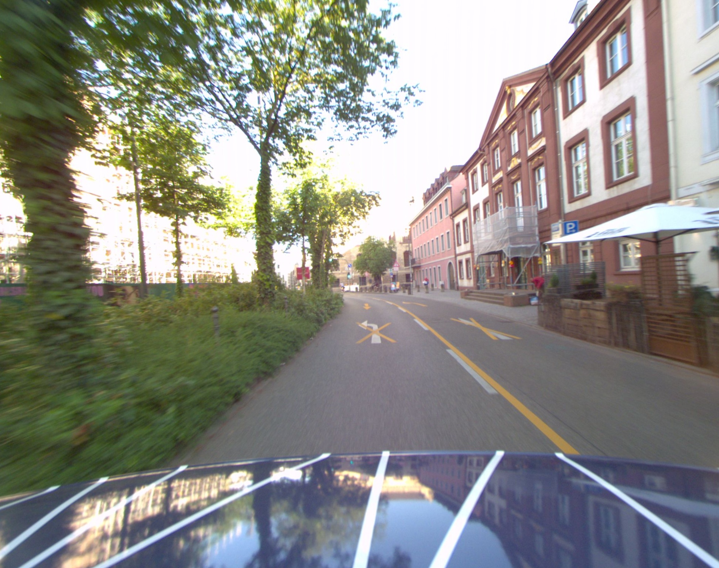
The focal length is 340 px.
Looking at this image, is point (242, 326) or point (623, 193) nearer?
point (242, 326)

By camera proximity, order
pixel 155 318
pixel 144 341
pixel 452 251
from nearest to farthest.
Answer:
1. pixel 144 341
2. pixel 155 318
3. pixel 452 251

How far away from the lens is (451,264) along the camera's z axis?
1457 inches

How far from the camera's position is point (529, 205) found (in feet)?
58.5

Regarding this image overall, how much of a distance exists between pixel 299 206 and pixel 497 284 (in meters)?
14.1

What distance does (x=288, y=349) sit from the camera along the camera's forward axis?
7.10m

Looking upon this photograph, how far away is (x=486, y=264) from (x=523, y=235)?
330 inches

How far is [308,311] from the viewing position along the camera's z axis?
12432 mm

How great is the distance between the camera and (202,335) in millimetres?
6616

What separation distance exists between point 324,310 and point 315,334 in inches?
158

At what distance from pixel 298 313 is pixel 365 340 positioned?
252 centimetres

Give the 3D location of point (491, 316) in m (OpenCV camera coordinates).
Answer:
(5.70, 1.40, 14.03)

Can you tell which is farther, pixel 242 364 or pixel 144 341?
pixel 144 341

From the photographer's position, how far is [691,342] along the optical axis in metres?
4.96

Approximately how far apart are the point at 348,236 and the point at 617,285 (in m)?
23.5

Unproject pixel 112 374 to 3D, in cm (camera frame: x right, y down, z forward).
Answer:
(-302, 112, 444)

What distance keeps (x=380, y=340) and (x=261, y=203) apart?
16.1 feet

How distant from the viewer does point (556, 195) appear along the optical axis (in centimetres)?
1517

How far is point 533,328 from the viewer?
1041 centimetres

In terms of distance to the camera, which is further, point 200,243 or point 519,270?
point 200,243

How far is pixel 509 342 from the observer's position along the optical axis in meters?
8.63

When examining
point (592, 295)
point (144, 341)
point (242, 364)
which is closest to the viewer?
point (242, 364)

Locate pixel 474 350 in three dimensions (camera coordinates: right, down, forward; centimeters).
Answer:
(277, 158, 782)
